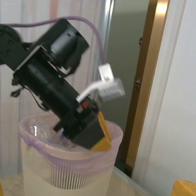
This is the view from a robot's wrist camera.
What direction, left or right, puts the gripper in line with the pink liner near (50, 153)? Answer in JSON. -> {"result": "left"}
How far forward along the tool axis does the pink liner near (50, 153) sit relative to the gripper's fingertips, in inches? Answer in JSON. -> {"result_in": 12.1}
